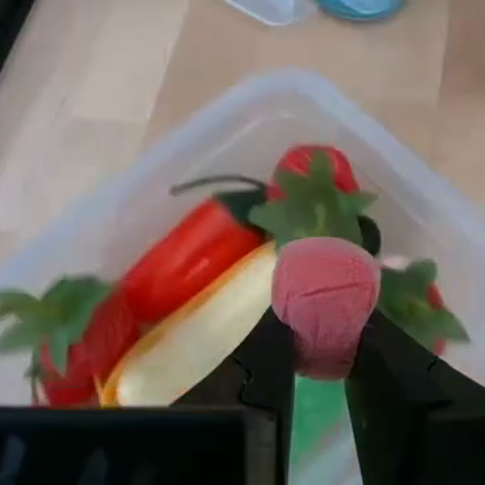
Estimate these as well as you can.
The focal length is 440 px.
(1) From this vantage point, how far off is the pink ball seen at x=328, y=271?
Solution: about 9.0 cm
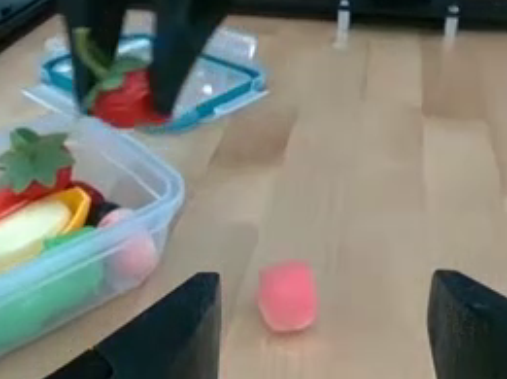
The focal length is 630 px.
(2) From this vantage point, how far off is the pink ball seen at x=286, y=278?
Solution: about 28.4 cm
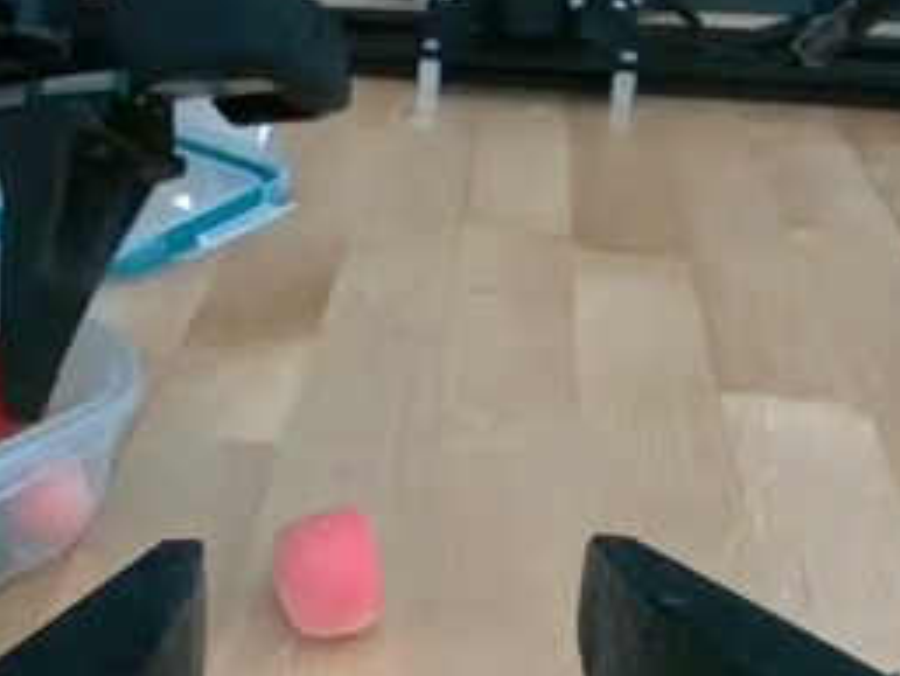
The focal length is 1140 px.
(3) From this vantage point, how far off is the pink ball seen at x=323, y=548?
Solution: about 28.2 cm
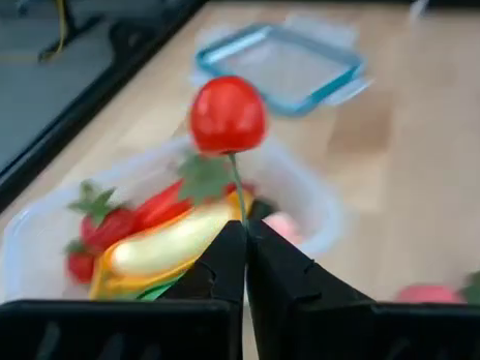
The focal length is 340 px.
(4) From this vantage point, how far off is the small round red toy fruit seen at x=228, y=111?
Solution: about 9.5 cm
